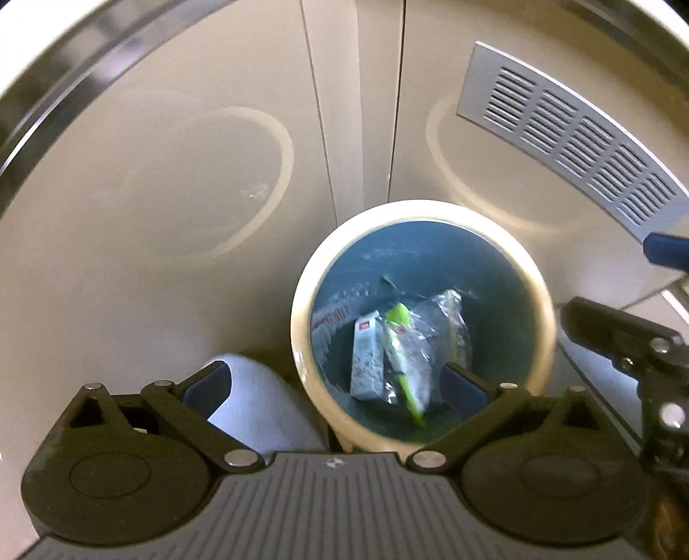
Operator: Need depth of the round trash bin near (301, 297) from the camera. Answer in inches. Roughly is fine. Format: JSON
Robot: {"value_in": 14}
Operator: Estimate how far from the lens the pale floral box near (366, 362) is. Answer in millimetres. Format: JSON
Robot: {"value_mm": 487}
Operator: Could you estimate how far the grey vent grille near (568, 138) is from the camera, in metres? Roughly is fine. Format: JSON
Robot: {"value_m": 0.19}
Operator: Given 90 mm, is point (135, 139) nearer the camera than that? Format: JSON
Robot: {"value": false}
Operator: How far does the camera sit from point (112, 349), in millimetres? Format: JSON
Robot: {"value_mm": 212}
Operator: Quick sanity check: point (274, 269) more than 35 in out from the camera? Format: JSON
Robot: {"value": false}
